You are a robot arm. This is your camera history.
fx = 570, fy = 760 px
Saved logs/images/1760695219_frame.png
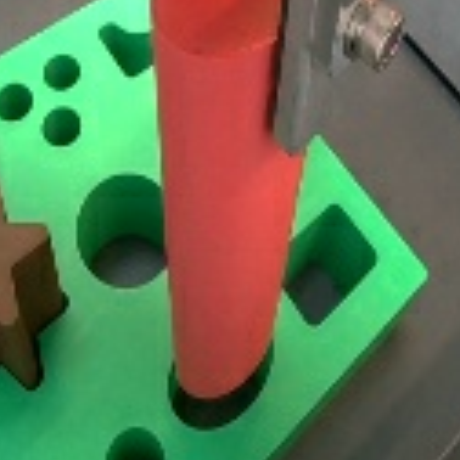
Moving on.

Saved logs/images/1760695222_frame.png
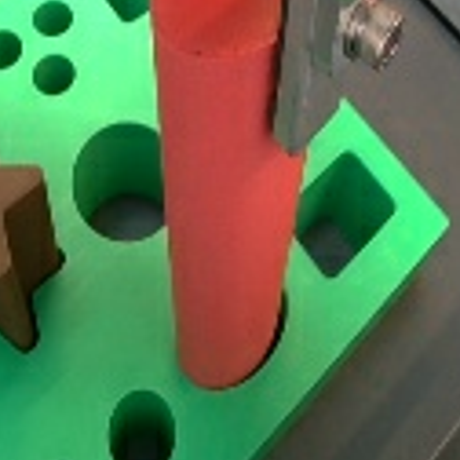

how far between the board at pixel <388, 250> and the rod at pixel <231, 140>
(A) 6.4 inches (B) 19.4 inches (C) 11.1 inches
A
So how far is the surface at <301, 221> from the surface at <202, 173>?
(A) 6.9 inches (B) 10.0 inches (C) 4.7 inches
A
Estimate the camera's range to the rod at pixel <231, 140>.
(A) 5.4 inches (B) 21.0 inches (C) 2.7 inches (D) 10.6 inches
A
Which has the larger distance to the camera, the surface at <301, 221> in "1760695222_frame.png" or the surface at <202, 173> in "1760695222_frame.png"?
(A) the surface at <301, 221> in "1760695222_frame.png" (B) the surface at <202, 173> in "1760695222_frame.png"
A
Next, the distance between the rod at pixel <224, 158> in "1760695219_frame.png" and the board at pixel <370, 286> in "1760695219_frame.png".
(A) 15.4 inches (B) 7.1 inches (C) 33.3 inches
B
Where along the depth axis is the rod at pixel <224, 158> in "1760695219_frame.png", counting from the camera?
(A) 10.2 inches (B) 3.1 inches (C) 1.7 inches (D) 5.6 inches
D
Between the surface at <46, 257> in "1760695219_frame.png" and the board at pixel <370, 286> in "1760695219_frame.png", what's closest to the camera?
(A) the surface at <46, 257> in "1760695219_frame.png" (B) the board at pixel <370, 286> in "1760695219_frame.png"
A
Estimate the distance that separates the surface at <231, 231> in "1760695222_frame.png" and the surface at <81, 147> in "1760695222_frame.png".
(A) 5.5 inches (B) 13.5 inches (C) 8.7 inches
A
